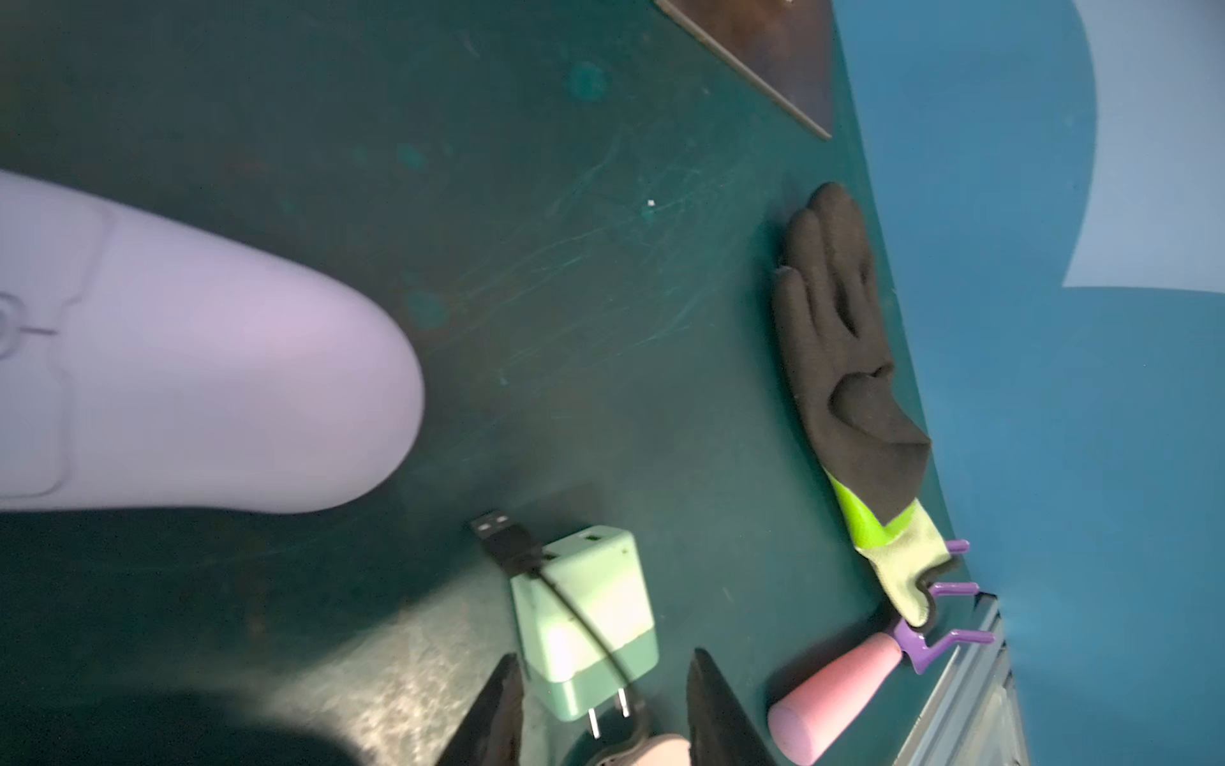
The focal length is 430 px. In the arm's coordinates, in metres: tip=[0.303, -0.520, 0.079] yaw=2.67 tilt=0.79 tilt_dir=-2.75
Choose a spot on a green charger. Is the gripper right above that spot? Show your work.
Green charger: at (593, 565)
Where the gripper would land: (521, 600)
Gap right in the picture: about 0.021 m
Gap up in the picture: about 0.009 m
Picture right, in the arm's axes = (cos(yaw), sin(yaw)) = (cos(2.67), sin(2.67)) = (-0.891, 0.454)
Picture up, in the arm's axes = (-sin(yaw), cos(yaw)) = (-0.454, -0.891)
Move = gap right * picture right + gap up * picture up = 0.021 * (-0.891, 0.454) + 0.009 * (-0.454, -0.891) = (-0.023, 0.002) m
Target = tip + move = (0.303, -0.520) + (-0.023, 0.002) = (0.280, -0.518) m
Distance to move = sqrt((-0.023)^2 + 0.002^2) = 0.023 m
Lined up (within 0.02 m)? 0.023 >= 0.02, so no
